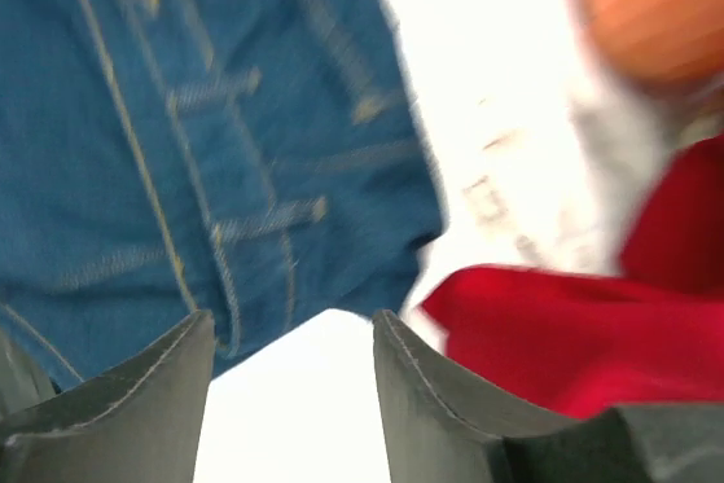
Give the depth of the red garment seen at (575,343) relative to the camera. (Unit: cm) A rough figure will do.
Approximately 17 cm.
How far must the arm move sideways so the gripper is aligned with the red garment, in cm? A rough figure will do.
Roughly 10 cm to the right for the red garment.
